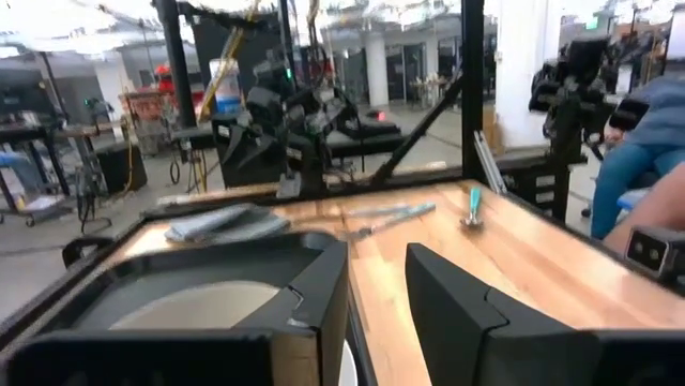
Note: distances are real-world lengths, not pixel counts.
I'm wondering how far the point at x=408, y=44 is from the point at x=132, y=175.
Best guess: 3424 millimeters.
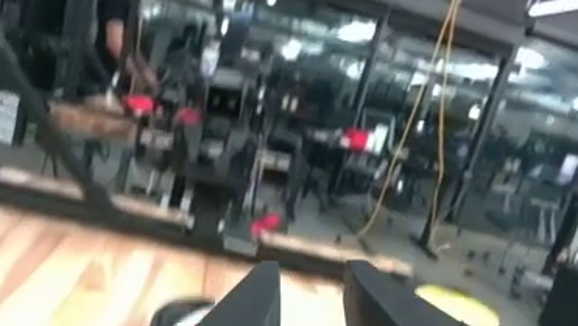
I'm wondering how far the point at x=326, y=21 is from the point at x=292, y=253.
Best guess: 3924 millimeters.
